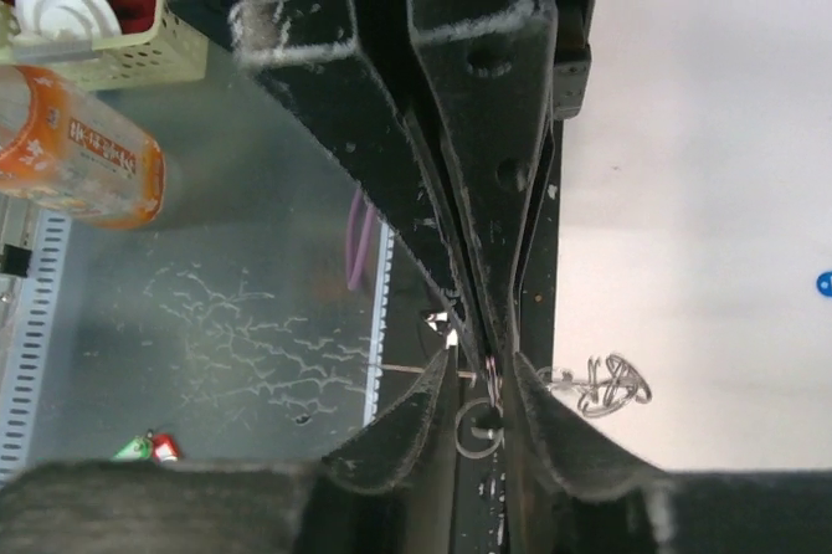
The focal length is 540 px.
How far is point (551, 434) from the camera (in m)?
0.087
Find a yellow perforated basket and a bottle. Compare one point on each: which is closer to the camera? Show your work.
Yellow perforated basket: pixel (157, 56), depth ≈ 51.4 cm
Bottle: pixel (47, 145), depth ≈ 40.5 cm
Compare the depths: 40.5 < 51.4
Closer to the camera: bottle
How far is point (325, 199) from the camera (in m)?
0.516
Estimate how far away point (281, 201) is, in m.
0.521
